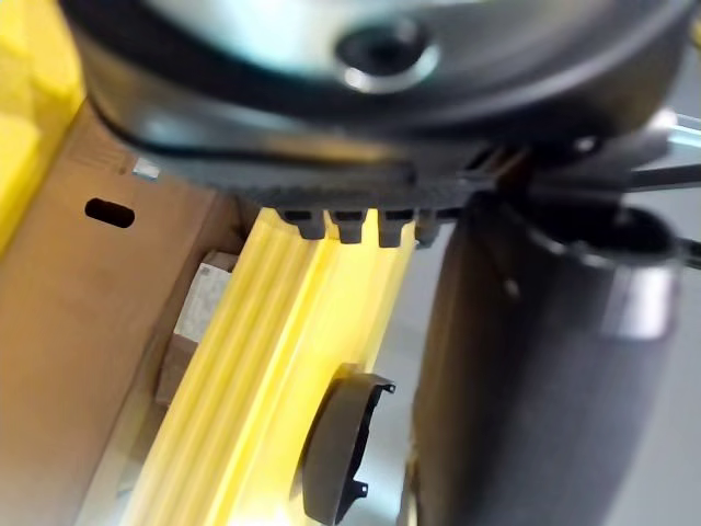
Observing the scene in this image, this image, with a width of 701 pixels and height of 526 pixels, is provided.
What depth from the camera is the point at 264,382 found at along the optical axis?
0.569ft

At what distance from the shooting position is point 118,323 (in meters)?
0.428

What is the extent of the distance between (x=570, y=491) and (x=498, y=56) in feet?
0.211

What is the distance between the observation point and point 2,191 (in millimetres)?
433

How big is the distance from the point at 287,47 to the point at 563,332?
0.053 meters

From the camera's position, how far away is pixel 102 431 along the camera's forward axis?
41.4 cm

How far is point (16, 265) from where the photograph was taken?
18.27 inches

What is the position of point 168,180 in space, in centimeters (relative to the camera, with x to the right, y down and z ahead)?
(-27.5, -14.7, 45.6)

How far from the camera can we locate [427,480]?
6.9 cm

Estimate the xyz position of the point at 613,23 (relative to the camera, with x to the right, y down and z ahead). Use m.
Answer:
(0.030, -0.031, 0.038)

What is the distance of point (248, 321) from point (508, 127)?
16.5 centimetres

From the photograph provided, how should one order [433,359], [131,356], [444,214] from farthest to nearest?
[131,356], [444,214], [433,359]

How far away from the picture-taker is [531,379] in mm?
49

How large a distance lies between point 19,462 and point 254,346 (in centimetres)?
52.0

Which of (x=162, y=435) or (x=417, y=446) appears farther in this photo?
(x=162, y=435)

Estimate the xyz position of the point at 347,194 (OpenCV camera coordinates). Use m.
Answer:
(-0.003, -0.018, 0.067)

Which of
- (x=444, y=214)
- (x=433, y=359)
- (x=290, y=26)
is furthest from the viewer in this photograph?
(x=444, y=214)

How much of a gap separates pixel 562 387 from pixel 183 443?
0.193 meters

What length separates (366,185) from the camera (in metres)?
0.061

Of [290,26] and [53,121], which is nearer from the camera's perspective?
[290,26]

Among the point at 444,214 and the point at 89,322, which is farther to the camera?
the point at 89,322

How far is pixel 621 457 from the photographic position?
0.164 ft

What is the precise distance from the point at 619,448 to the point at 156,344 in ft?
1.610
